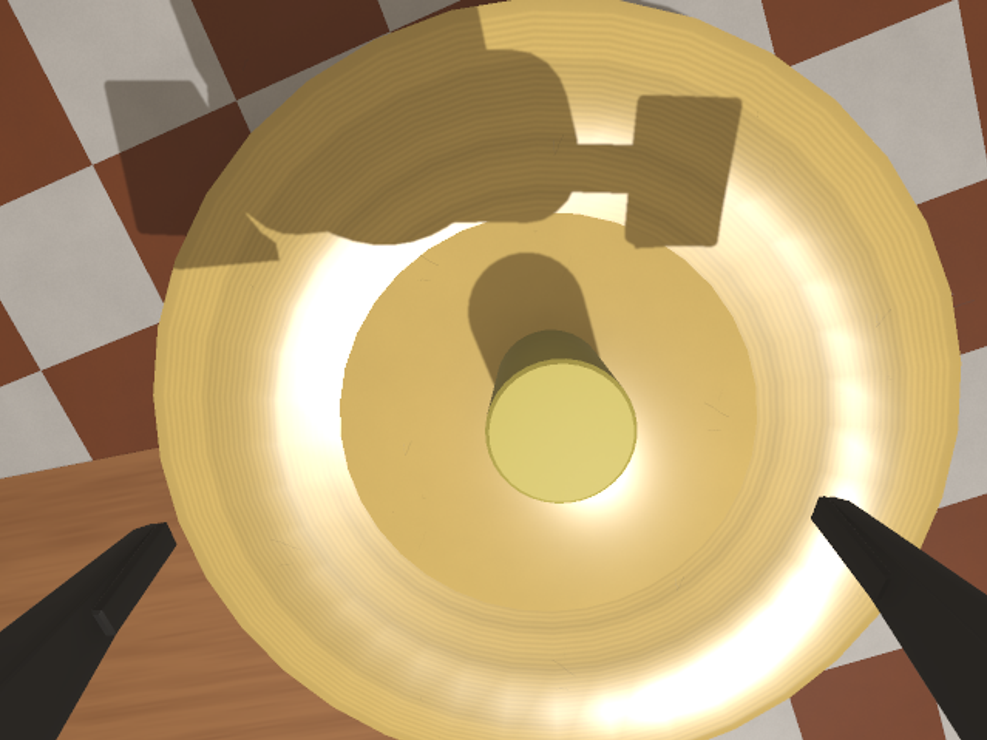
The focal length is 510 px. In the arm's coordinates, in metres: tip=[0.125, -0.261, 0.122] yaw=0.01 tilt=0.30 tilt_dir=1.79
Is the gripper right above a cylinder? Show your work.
Cylinder: at (558, 419)
Where the gripper would land: (508, 430)
Error right in the image ≈ 0.013 m
Error up in the image ≈ 0.003 m
Image right, in the arm's axes = (cos(yaw), sin(yaw)) = (cos(0.01), sin(0.01)) = (1.000, 0.010)
Image up, in the arm's axes = (-sin(yaw), cos(yaw)) = (-0.010, 1.000)
Move = error right × image right + error up × image up = 0.013 × (1.000, 0.010) + 0.003 × (-0.010, 1.000) = (0.013, 0.003) m
Target = tip + move = (0.125, -0.261) + (0.013, 0.003) = (0.138, -0.258) m
Length of the move = √(0.013² + 0.003²) = 0.013 m
Lined up (within 0.02 m)? 0.013 < 0.02, so yes
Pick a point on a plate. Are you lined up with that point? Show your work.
Plate: at (609, 241)
Where the gripper would land: (508, 430)
Error right in the image ≈ 0.033 m
Error up in the image ≈ 0.048 m
Image right, in the arm's axes = (cos(yaw), sin(yaw)) = (cos(0.01), sin(0.01)) = (1.000, 0.010)
Image up, in the arm's axes = (-sin(yaw), cos(yaw)) = (-0.010, 1.000)
Move = error right × image right + error up × image up = 0.033 × (1.000, 0.010) + 0.048 × (-0.010, 1.000) = (0.033, 0.048) m
Target = tip + move = (0.125, -0.261) + (0.033, 0.048) = (0.158, -0.213) m
Length of the move = √(0.033² + 0.048²) = 0.058 m
Lined up (within 0.02 m)? 0.058 ≥ 0.02, so no
